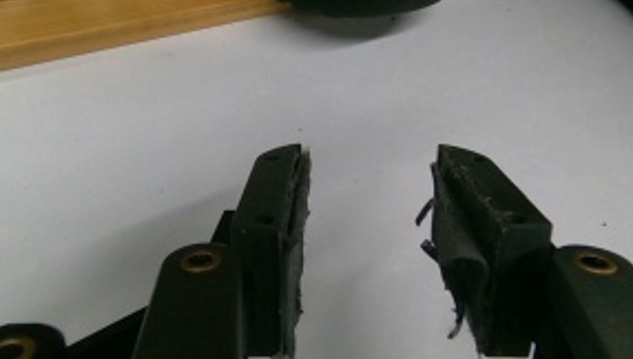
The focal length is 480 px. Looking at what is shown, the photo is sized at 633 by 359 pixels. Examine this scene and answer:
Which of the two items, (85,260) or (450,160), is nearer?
(450,160)

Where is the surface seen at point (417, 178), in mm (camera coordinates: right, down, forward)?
(35, -1, 166)

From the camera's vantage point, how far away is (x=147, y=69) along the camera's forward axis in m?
0.163

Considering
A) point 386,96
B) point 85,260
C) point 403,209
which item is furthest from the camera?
point 386,96

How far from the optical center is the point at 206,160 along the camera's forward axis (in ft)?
0.494

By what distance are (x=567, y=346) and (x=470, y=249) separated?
0.020m

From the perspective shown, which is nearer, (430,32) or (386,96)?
(386,96)

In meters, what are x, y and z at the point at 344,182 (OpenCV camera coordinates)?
(0.009, 0.001, 0.158)

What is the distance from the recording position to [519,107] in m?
0.198

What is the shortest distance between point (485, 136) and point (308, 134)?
0.234 feet

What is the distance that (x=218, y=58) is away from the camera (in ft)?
0.568

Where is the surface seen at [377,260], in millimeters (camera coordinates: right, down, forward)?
(19, 24, 146)

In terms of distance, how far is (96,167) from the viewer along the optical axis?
0.141 meters

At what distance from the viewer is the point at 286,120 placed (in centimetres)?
16.6

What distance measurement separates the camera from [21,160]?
137 millimetres

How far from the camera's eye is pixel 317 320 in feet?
0.435

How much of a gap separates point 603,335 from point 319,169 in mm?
109

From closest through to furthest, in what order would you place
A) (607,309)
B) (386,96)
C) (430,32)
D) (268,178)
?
(607,309), (268,178), (386,96), (430,32)

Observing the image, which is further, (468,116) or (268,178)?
(468,116)

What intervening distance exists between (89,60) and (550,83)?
189 millimetres

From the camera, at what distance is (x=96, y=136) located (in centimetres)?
14.6

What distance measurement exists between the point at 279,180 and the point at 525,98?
0.505 feet

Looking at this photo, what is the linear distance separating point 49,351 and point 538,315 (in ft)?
0.228
